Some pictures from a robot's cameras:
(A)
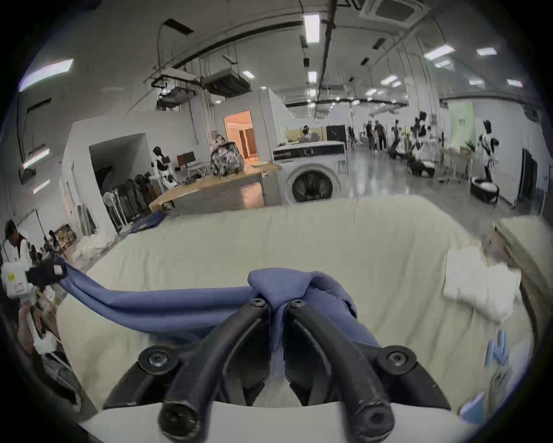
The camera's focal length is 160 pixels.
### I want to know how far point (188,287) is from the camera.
44 cm

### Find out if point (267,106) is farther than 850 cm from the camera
No

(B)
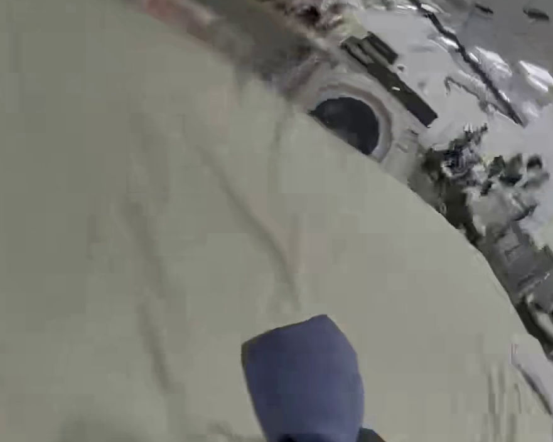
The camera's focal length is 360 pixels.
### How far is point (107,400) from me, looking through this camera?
20 cm

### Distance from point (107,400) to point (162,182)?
25 cm

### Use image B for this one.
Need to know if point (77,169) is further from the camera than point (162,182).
No

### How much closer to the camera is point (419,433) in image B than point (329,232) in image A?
23 cm

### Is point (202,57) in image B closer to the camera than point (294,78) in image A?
Yes

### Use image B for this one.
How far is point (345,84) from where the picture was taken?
148 cm

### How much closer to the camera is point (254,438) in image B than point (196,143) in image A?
518 cm

